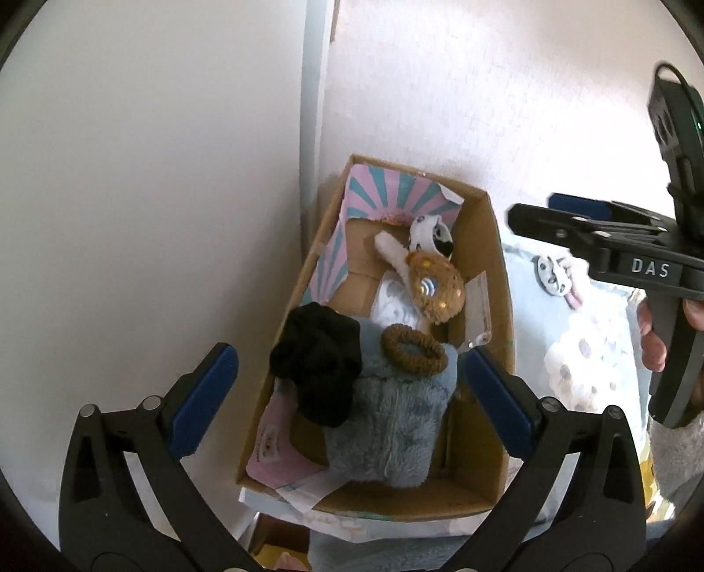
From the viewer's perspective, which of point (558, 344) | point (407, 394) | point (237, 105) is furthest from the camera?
point (558, 344)

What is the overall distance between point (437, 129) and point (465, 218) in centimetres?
11.2

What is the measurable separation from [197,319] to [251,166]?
0.11 meters

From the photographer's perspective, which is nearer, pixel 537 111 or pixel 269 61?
pixel 269 61

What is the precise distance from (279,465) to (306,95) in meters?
0.32

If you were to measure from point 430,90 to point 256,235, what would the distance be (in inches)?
8.87

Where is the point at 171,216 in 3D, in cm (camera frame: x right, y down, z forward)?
(-8.5, -2.5, 10.4)

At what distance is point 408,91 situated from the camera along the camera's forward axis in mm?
235

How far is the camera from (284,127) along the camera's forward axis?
19.2cm

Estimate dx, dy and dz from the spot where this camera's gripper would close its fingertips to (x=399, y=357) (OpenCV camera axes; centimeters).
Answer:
(3.0, 2.1, 3.8)

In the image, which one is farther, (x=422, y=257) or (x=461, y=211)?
(x=461, y=211)

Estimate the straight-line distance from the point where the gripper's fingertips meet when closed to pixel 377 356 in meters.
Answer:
0.05

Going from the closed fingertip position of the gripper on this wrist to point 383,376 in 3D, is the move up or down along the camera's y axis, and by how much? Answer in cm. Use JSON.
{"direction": "down", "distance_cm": 3.3}

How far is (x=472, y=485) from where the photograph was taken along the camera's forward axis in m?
0.15

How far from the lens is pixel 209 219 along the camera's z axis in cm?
13.8

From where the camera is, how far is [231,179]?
0.15 meters

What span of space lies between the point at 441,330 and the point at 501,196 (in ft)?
0.63

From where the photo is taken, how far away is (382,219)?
0.34 m

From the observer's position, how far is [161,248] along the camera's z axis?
0.10 meters

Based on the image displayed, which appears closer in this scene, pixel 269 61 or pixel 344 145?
pixel 269 61

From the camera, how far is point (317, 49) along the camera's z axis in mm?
181

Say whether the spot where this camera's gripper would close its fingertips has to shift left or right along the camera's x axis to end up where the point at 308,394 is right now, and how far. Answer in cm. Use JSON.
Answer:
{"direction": "left", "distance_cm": 2.8}

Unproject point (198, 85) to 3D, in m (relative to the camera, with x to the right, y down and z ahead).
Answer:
(-0.070, -0.084, 0.086)

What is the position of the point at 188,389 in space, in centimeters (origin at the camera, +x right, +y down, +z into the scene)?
(-5.4, 3.8, 7.0)

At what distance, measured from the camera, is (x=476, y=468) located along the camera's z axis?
15.5 centimetres

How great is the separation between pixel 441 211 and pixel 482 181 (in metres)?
0.07

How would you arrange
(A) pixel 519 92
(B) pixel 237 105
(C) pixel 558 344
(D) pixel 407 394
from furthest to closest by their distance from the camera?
(C) pixel 558 344
(A) pixel 519 92
(D) pixel 407 394
(B) pixel 237 105
